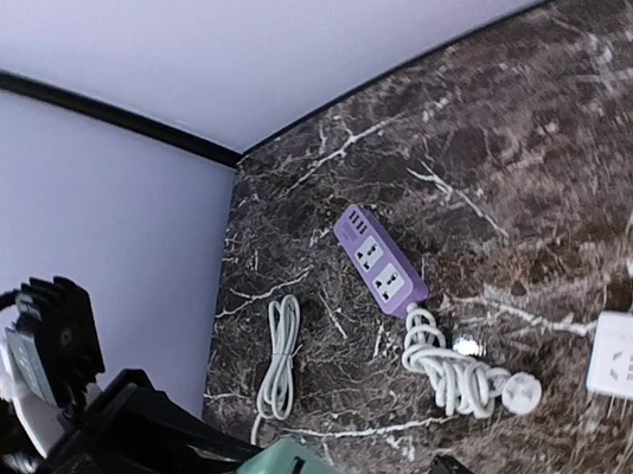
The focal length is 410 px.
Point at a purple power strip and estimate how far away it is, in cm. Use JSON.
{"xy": [384, 267], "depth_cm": 44.7}
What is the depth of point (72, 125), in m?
0.73
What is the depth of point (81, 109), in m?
0.73
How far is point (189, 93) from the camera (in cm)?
70.0
